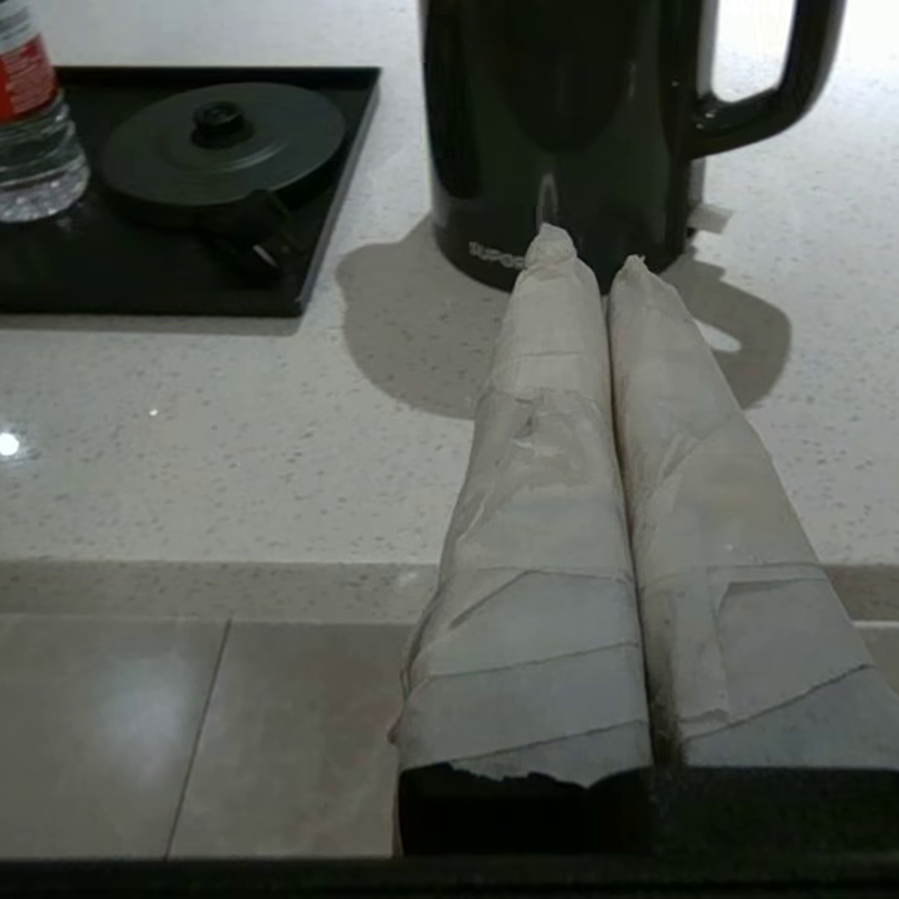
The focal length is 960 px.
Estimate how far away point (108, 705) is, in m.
1.205
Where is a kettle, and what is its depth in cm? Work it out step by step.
Pixel: (560, 48)
Endpoints: (421, 56), (835, 56)
Size in the image = 835 − 421 = 414 px
True size ≈ 17.4 cm
Depth = focal length × true size / size in the image = 960 × 17.4 / 414 = 40.3 cm
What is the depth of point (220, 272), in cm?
48.2
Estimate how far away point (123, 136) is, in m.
0.551
